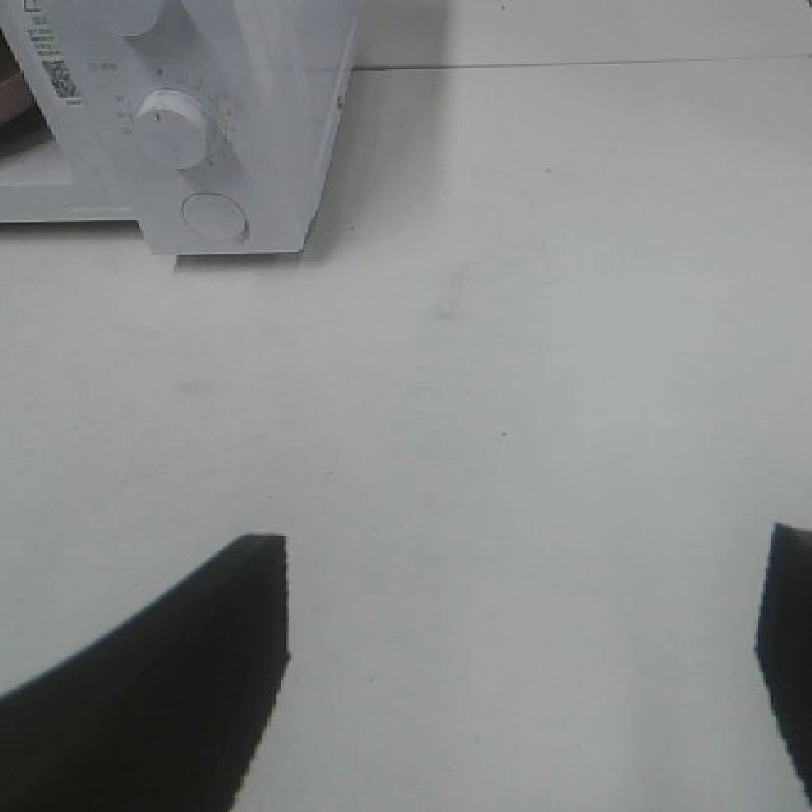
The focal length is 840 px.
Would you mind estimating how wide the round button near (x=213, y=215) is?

1.4 inches.

